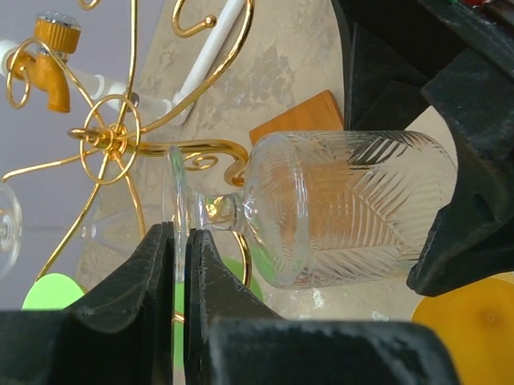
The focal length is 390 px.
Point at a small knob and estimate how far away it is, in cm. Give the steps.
Location: (57, 28)
Endpoints: (51, 48), (63, 14)
Size in pixels = √((63 - 51)² + (48 - 14)²) = 36 px
Physical size ≈ 3.1 cm
Depth = focal length × physical size / size in pixels = 390 × 3.1 / 36 = 33.6 cm
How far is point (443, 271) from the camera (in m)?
0.14
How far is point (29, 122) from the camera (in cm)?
62.3
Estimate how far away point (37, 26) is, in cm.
34.1
